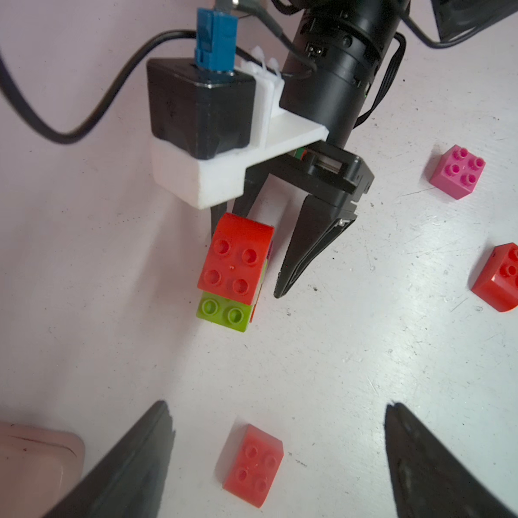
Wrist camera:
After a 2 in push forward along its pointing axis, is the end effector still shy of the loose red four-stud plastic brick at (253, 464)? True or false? True.
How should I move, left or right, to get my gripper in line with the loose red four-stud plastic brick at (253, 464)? Going by the photo, left.
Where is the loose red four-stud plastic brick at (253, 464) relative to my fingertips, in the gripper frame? Go 0.6 in to the left, 5.6 in down and 2.6 in forward.
